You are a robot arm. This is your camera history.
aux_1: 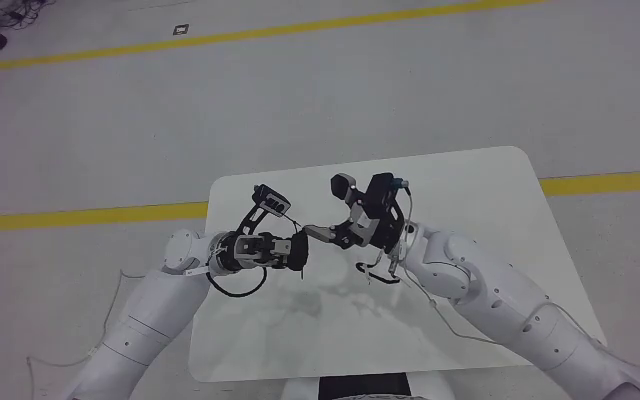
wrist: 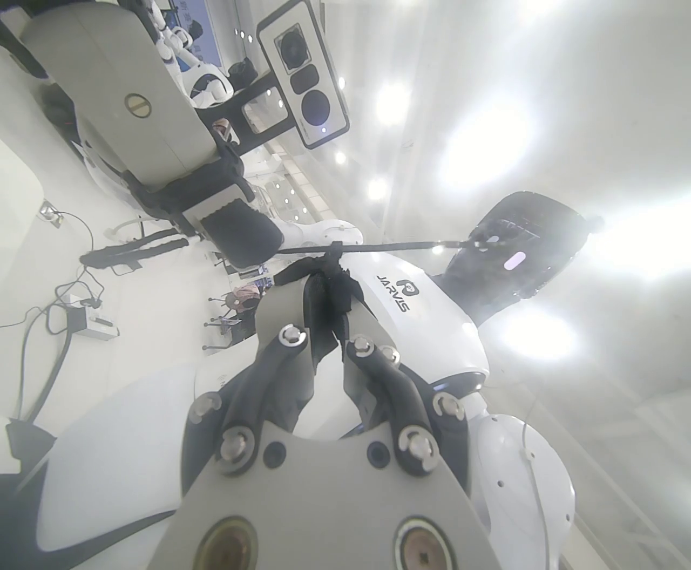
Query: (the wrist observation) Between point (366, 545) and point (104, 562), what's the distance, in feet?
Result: 1.6ft
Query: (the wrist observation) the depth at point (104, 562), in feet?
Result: 1.0ft
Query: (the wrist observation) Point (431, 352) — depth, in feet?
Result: 1.0ft
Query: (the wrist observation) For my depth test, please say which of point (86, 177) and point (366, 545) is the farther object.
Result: point (86, 177)
